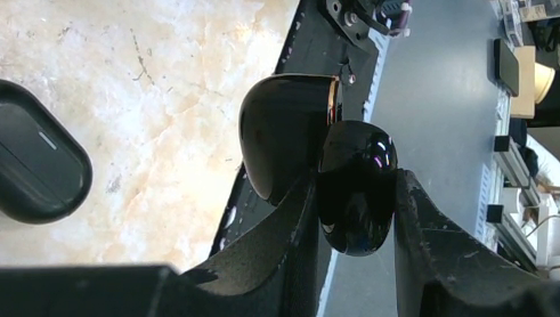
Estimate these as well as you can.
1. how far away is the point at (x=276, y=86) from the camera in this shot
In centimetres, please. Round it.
14
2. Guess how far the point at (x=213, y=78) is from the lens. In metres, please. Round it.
0.32
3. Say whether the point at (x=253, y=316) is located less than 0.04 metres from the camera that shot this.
No.
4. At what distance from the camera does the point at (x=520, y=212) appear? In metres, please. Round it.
0.84
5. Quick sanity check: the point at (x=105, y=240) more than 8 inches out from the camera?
Yes.
